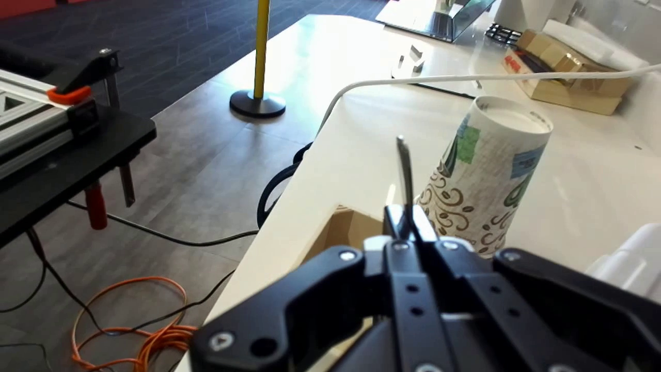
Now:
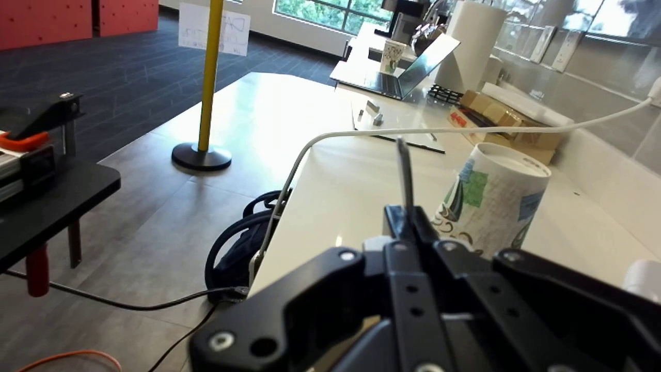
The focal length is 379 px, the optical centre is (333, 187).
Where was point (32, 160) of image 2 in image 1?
[77, 113]
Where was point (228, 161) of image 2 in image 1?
[282, 108]
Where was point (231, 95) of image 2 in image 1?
[287, 40]
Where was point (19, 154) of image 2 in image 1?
[66, 107]
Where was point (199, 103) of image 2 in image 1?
[255, 49]
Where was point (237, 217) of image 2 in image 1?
[288, 163]
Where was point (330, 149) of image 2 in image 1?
[362, 99]
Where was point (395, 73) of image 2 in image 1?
[451, 11]
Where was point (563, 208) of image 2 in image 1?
[614, 163]
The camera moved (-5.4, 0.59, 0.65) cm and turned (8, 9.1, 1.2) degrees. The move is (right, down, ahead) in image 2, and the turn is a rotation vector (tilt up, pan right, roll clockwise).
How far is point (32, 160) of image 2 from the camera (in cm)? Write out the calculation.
Match in image 1: (77, 113)
Lens distortion: small
With the camera's turn undone = (77, 113) rotated by (-8, -9.1, -1.2) degrees = (-17, 167)
Shift in x = -17 - 32 = -49 px
Pixels from centre = -17 - 333 = -350 px
Depth = (focal length * move right - pixels from centre * move ahead) / shift = (379 * (-5.4) - (-350) * 0.65) / (-49) = (-2046.6 - (-227.5)) / (-49) = -1819.1 / (-49) = 37.1 cm
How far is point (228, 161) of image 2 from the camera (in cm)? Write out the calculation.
Match in image 1: (282, 108)
Lens distortion: small
With the camera's turn undone = (282, 108) rotated by (-8, -9.1, -1.2) degrees = (219, 162)
Shift in x = 219 - 228 = -9 px, too small to triangulate
Depth: about 222.5 cm
